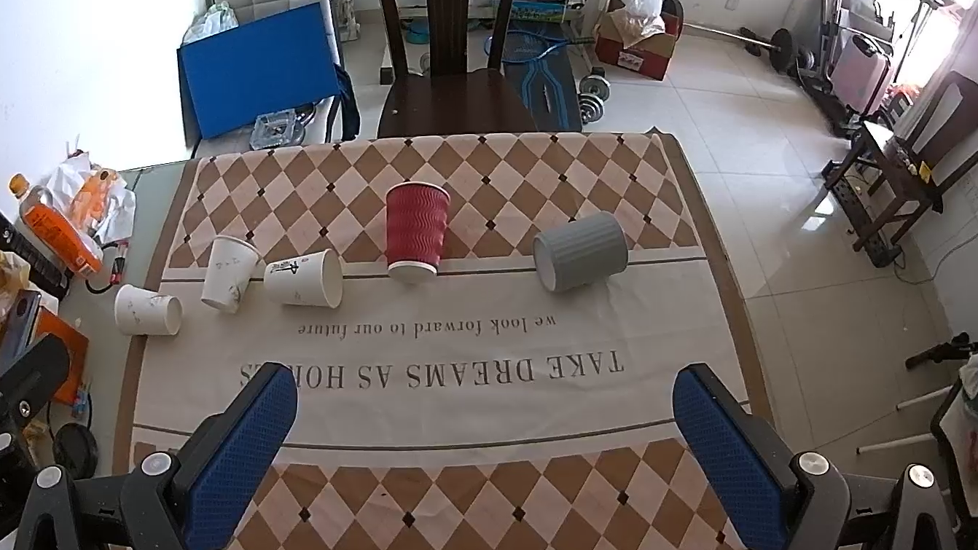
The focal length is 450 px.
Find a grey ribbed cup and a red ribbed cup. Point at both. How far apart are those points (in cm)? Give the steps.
Grey ribbed cup: at (587, 250), depth ≈ 54.3 cm
Red ribbed cup: at (417, 207), depth ≈ 56.7 cm
Gap across the image ≈ 21.8 cm
Depth gap = 56.7 − 54.3 = 2.4 cm
Straight-line distance = √(gap across the image² + depth gap²) = √(21.8² + 2.4²) = 21.9 cm
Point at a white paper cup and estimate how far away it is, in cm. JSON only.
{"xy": [235, 260], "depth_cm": 53.2}
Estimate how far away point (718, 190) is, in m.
1.692
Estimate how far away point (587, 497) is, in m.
0.445
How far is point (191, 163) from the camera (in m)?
0.701
